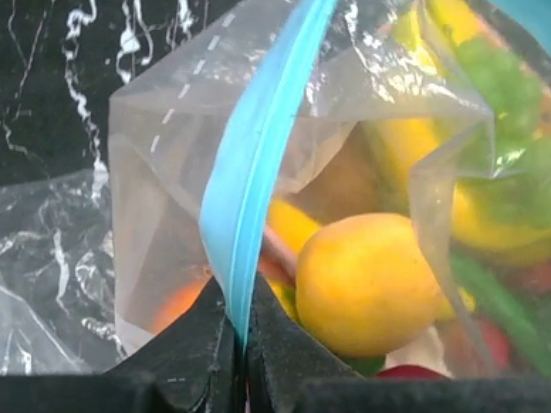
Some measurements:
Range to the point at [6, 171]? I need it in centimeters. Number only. 38.5
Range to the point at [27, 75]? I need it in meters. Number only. 0.401
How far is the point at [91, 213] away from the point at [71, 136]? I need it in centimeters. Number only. 5.9
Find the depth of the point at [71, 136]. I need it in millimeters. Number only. 398
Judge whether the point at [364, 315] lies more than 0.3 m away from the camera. No.
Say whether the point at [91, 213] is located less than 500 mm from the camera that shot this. Yes.
